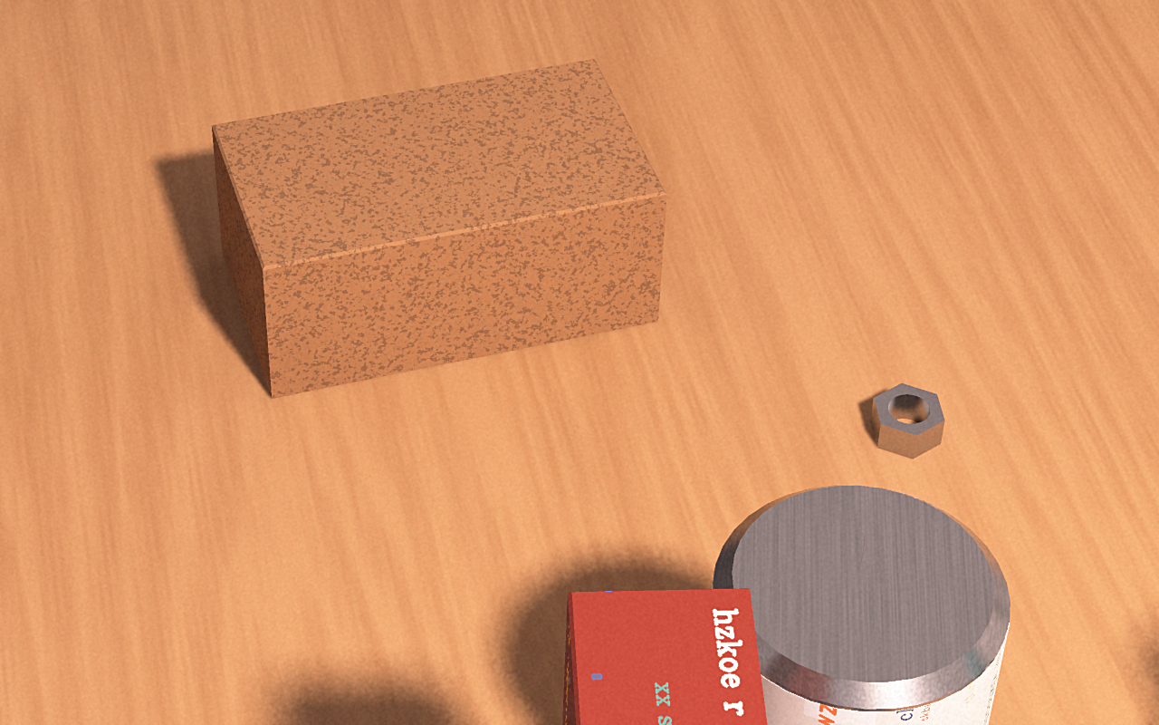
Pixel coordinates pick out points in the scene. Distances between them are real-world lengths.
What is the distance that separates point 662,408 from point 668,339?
0.100 ft

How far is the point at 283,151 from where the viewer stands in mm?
799

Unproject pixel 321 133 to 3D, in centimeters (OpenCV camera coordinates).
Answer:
(-7.8, -6.9, 80.5)

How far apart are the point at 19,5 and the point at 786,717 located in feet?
1.568

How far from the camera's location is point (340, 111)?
81.3 centimetres

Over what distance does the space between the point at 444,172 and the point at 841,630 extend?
0.865 feet

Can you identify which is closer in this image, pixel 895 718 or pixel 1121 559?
pixel 895 718

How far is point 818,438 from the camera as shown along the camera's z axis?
0.792 metres

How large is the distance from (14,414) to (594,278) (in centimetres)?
17.7

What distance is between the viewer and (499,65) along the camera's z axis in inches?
36.18

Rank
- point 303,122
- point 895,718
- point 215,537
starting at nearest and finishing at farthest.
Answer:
point 895,718 < point 215,537 < point 303,122

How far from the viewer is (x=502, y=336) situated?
2.654 ft

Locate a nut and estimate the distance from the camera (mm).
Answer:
(908,409), 796 mm

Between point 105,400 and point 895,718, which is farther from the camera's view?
point 105,400

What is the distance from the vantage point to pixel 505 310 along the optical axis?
2.631ft

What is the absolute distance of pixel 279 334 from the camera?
2.558 ft

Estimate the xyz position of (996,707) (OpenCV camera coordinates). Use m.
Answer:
(0.113, 0.093, 0.720)

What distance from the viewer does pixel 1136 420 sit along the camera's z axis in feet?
2.629
